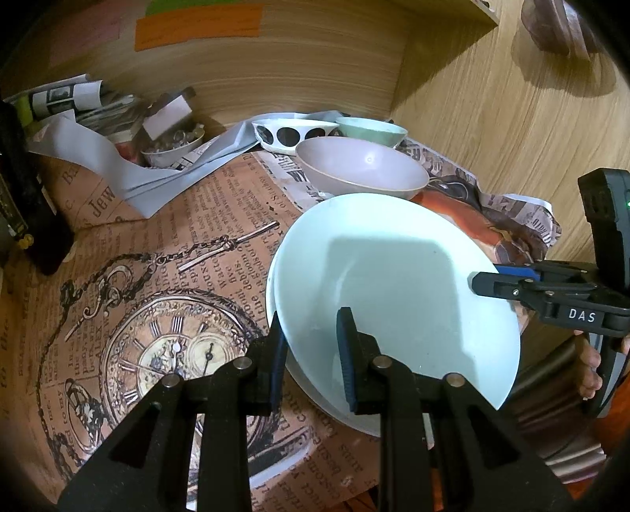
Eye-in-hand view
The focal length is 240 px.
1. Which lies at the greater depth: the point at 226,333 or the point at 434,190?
point at 434,190
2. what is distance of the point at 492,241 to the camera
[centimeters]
26.5
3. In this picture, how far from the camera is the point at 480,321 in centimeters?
14.7
